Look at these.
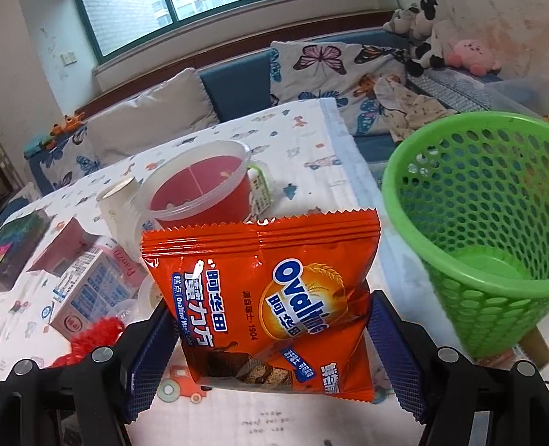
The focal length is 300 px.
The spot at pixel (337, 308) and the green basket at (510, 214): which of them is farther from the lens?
green basket at (510, 214)
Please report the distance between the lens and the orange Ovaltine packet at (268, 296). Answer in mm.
95
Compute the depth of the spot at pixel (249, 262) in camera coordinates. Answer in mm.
95
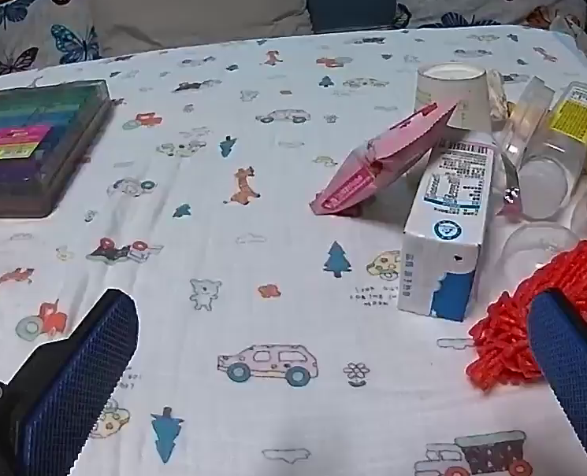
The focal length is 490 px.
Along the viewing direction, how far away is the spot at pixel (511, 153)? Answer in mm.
298
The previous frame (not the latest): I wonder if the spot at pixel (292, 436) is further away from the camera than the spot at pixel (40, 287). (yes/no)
no
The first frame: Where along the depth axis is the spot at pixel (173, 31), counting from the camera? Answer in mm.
1602
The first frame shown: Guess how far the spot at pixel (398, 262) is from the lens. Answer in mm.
229
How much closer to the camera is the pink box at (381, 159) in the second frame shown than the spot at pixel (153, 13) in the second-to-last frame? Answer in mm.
1351
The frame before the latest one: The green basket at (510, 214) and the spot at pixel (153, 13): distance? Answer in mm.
2298
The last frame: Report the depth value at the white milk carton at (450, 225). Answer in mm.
240
